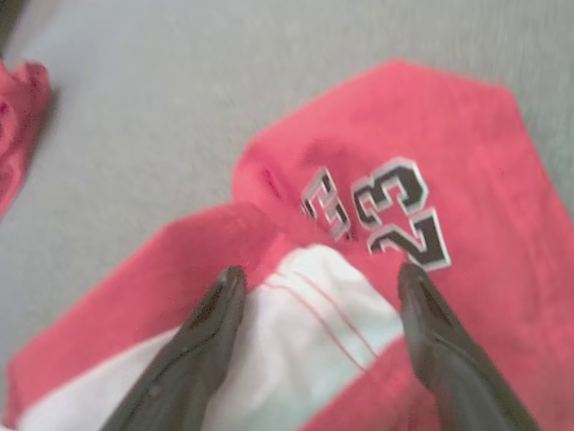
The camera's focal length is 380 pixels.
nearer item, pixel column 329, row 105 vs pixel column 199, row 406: Pixel column 199, row 406
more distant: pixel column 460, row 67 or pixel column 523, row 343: Pixel column 460, row 67
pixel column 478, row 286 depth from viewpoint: 10.1 centimetres
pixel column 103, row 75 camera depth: 31.0 centimetres
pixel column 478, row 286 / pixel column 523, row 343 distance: 1.8 centimetres
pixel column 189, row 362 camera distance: 7.7 centimetres
